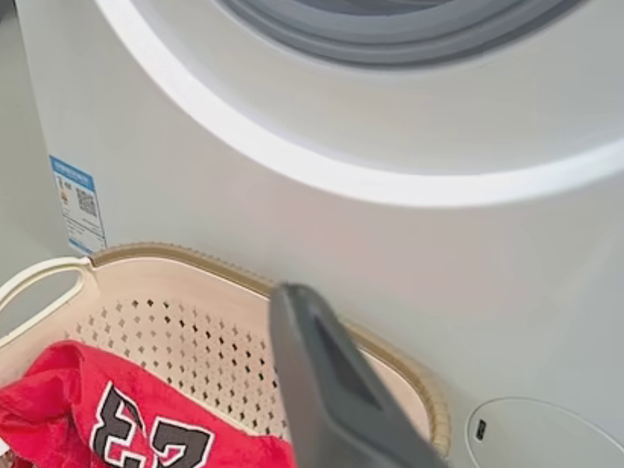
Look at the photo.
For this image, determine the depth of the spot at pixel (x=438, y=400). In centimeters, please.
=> approx. 42.3 cm
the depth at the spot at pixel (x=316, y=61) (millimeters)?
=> approx. 459 mm
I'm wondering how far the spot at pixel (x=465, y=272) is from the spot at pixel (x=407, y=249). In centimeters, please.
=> approx. 3.4 cm
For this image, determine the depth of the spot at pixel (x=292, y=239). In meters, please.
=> approx. 0.503 m
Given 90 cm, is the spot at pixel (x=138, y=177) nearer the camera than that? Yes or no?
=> yes
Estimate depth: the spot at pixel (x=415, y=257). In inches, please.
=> approx. 18.1 in
